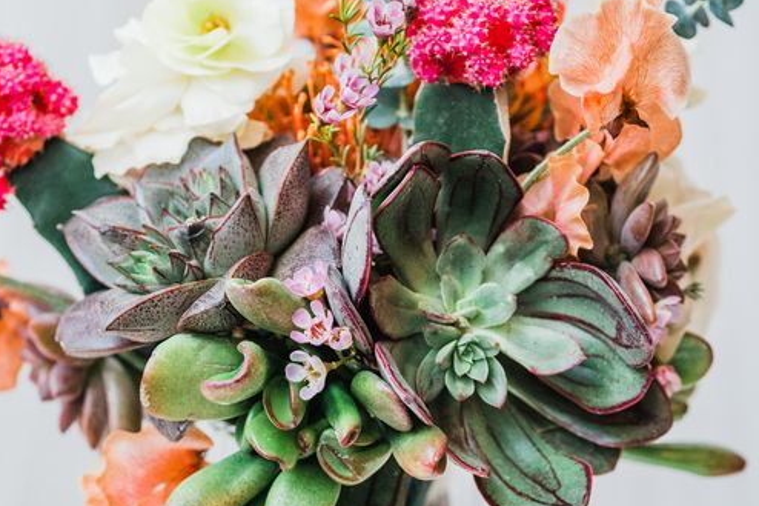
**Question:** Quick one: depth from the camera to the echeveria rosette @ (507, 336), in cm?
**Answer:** 82.5

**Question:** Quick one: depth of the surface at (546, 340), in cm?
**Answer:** 81.8

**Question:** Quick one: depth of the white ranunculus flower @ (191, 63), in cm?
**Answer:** 88.5

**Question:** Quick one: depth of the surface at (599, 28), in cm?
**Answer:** 84.3

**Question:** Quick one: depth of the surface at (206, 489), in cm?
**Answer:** 82.6

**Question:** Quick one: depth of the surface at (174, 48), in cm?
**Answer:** 88.8

